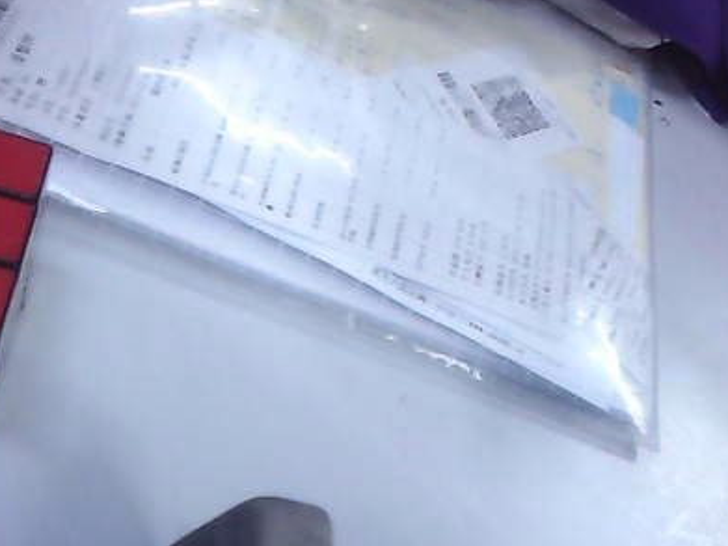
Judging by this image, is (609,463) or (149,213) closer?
(149,213)

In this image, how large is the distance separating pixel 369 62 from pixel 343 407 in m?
0.147

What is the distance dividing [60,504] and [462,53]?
0.252 m

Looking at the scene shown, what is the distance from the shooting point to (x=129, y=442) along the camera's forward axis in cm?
24.1

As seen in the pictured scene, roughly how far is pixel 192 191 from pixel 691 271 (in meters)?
0.228

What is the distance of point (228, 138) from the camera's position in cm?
30.1

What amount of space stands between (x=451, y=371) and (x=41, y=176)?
157 millimetres

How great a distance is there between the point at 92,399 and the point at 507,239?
0.557 feet

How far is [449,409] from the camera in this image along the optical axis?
11.58 inches

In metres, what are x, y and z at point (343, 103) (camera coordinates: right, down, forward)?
(-0.008, -0.065, 0.331)

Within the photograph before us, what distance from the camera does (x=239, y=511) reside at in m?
0.169

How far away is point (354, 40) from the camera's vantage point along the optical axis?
0.351 m

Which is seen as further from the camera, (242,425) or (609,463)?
(609,463)

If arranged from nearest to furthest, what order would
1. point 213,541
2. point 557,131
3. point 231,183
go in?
point 213,541
point 231,183
point 557,131

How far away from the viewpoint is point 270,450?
25.9cm

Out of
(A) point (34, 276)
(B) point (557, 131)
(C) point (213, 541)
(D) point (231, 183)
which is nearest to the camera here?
(C) point (213, 541)

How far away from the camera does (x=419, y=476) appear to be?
276 millimetres

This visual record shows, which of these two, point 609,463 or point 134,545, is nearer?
point 134,545

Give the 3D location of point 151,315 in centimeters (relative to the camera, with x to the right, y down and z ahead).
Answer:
(-6.7, 1.4, 26.5)

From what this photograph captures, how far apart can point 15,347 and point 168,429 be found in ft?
0.166

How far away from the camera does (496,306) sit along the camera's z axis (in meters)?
0.315

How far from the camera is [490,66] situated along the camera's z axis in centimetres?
37.9

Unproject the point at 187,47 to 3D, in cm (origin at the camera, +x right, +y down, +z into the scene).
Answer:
(-6.5, -8.3, 31.4)
